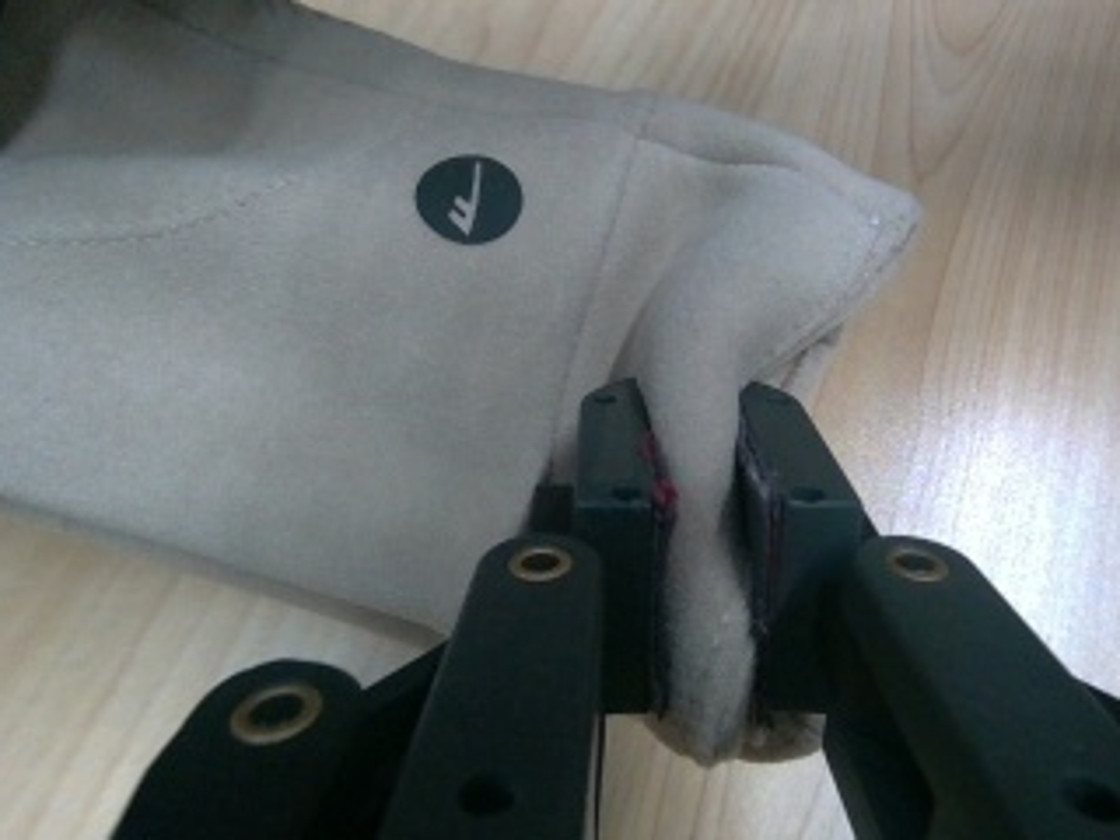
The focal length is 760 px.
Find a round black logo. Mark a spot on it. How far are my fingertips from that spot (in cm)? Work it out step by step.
Where the fingertips would meet: at (677, 471), depth ≈ 11.4 cm
Round black logo: at (470, 201), depth ≈ 17.0 cm
Forward = object depth - fingertip depth = 17.0 - 11.4 = 5.6 cm
Right of the fingertips ≈ -4.1 cm
Down from the fingertips ≈ -5.7 cm
Total distance = √(forward² + right² + down²) = √(5.6² + (-4.1)² + (-5.7)²) = 9.0 cm
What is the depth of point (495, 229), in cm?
16.8
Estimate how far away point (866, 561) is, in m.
0.073
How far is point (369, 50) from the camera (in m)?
0.183
